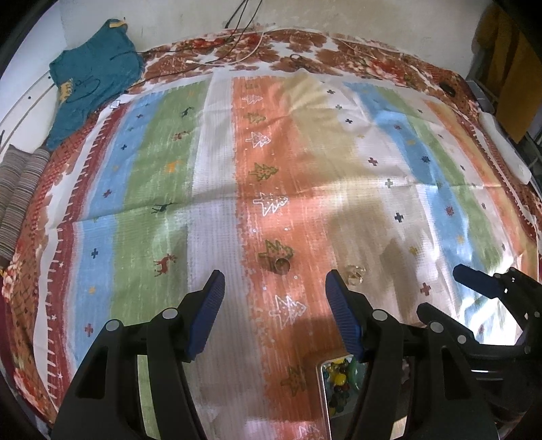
distance from camera to the metal tin near (322, 389)?
A) 2.4 inches B) 4.9 inches
B) 4.9 inches
dist the metal tin near (322, 389) to the striped cloth near (163, 190)?
A) 12.2 inches B) 18.3 inches
A) 12.2 inches
From the surface at (176, 270), how far is the surface at (201, 314)?
A) 2.8 inches B) 4.2 inches C) 6.3 inches D) 1.9 inches
C) 6.3 inches
How distant is the surface at (207, 248) from the surface at (132, 117)?
A) 8.0 inches B) 15.9 inches
B) 15.9 inches
Is it the case that the striped cloth near (163, 190) is closer to the camera than the surface at (176, 270)?
A) No B) Yes
A) No
distance camera the surface at (201, 314)
A) 1.7 inches B) 3.3 inches C) 0.9 inches
B) 3.3 inches
